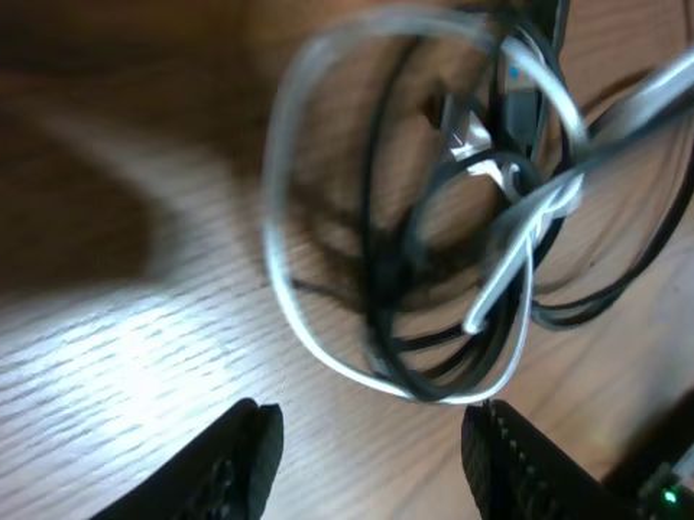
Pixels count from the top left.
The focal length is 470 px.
<question>I want the one farther from the camera, the surface at (418, 351) or the surface at (168, 259).</question>
<answer>the surface at (418, 351)</answer>
<question>If you stretched a string from the surface at (168, 259) straight to the surface at (86, 490), how long would it be?</question>
<answer>64 millimeters</answer>
<question>From the camera's viewpoint, is the surface at (294, 496) closer in than the surface at (203, 210)? (Y/N)</question>
<answer>N</answer>
<question>Is the surface at (480, 221) at a shallower depth than the surface at (282, 127)? (Y/N)</question>
<answer>N</answer>
